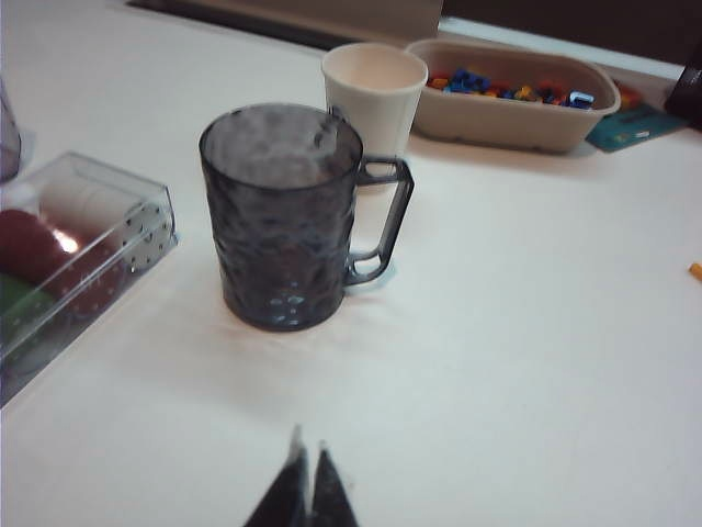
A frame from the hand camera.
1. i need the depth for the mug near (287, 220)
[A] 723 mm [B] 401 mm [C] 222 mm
C
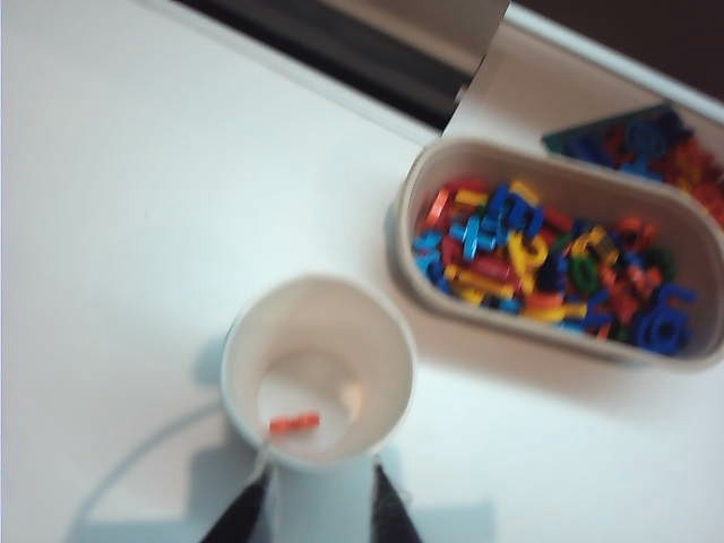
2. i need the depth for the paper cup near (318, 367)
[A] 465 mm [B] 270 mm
B
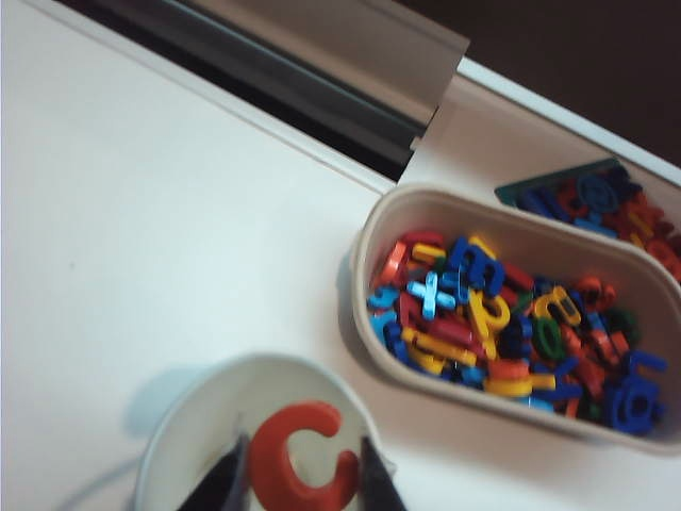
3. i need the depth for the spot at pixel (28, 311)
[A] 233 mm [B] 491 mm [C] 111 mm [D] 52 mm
A
